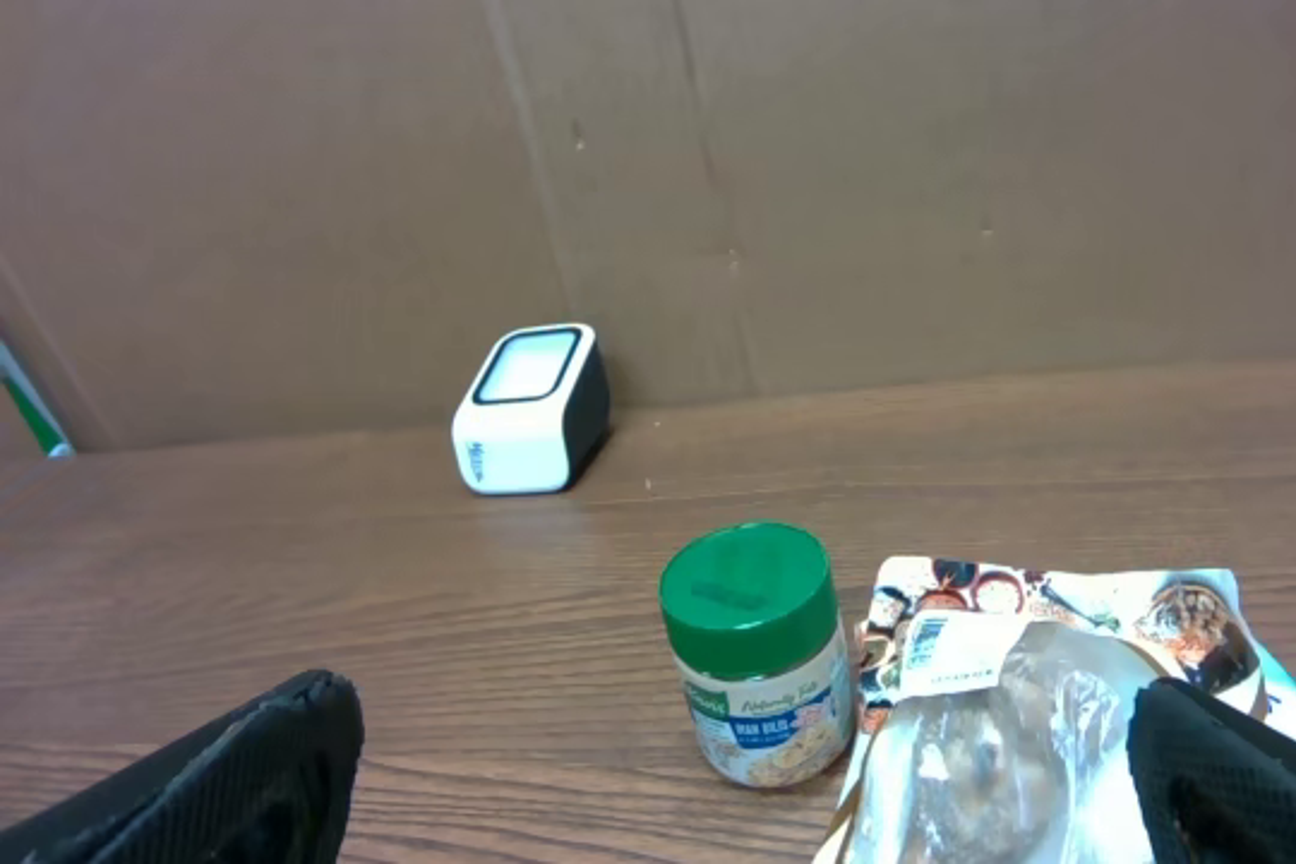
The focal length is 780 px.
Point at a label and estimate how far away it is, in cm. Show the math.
Location: (776, 721)
Opposite edges: (697, 731), (850, 699)
Span in the image = √((850 - 697)² + (731 - 699)²) = 156 px
Real span ≈ 6.0 cm
Distance from the camera = focal length × real span / span in the image = 780 × 6.0 / 156 = 30.0 cm
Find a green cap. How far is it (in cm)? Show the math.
Location: (750, 601)
Opposite edges: (666, 617), (831, 586)
Span in the image = √((831 - 666)² + (617 - 586)²) = 168 px
Real span ≈ 6.0 cm
Distance from the camera = focal length × real span / span in the image = 780 × 6.0 / 168 = 27.9 cm
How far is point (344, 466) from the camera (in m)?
0.682
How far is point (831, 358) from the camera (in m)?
0.631
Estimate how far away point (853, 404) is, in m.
0.607
